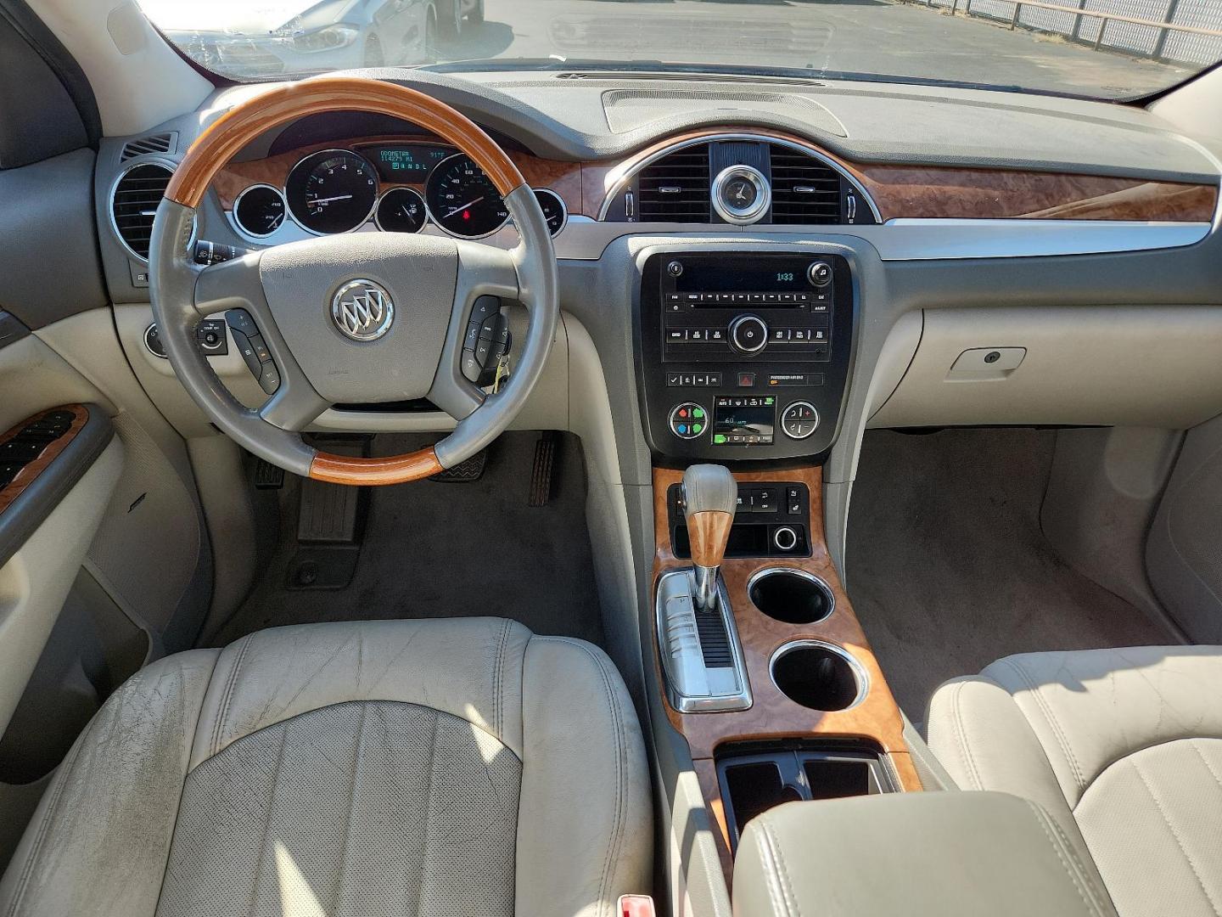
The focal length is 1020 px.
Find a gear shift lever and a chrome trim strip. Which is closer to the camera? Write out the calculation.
Gear shift lever: at (709, 525), depth ≈ 96.1 cm
Chrome trim strip: at (899, 239), depth ≈ 112.6 cm
Comparison: 96.1 < 112.6
Closer to the camera: gear shift lever
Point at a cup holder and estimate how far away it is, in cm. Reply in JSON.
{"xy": [819, 675], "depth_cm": 99.9}
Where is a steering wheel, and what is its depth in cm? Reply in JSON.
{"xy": [351, 297], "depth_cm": 89.3}
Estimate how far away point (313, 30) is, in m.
1.238
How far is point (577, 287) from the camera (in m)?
1.101
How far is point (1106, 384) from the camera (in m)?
1.269
